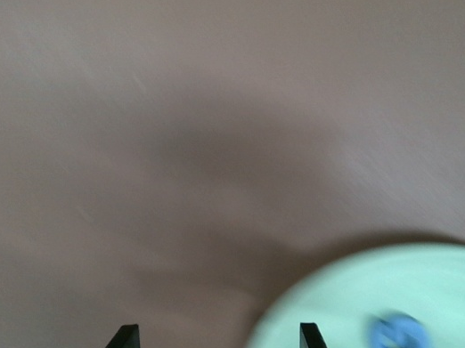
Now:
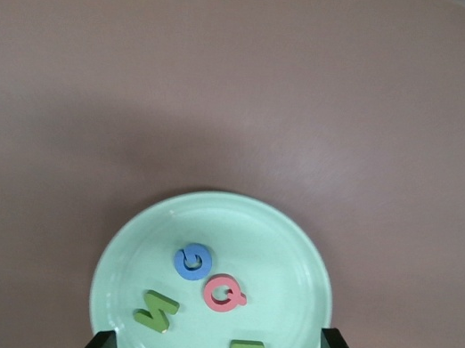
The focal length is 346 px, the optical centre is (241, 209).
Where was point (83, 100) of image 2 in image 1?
[281, 78]
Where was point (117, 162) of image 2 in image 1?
[312, 174]
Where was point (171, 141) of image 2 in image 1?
[402, 155]
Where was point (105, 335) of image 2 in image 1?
on the gripper
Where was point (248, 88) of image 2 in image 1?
out of view
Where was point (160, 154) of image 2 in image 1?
[381, 172]
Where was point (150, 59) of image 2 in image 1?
[396, 24]
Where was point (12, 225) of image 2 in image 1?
[153, 238]
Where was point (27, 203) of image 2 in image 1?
[176, 212]
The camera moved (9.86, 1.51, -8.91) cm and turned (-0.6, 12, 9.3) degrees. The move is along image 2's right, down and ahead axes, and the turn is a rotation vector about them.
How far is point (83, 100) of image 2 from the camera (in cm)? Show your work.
Match in image 1: (281, 78)
Lens distortion: small
With the camera's turn undone = (281, 78) rotated by (0.6, -12, -9.3) degrees = (186, 74)
Parallax in x = 186 − 83 = 103 px
Pixels from centre = 186 − 241 = -55 px
Depth = (focal length × move right − pixels from centre × move ahead) / parallax = (346 × 9.86 − (-55) × (-8.91)) / 103 = (3411.56 − 490.05) / 103 = 2921.51 / 103 = 28.4 cm
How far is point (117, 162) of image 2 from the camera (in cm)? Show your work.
Match in image 1: (312, 174)
Lens distortion: small
With the camera's turn undone = (312, 174) rotated by (0.6, -12, -9.3) degrees = (232, 166)
Parallax in x = 232 − 117 = 115 px
Pixels from centre = 232 − 241 = -9 px
Depth = (focal length × move right − pixels from centre × move ahead) / parallax = (346 × 9.86 − (-9) × (-8.91)) / 115 = (3411.56 − 80.19) / 115 = 3331.37 / 115 = 29.0 cm
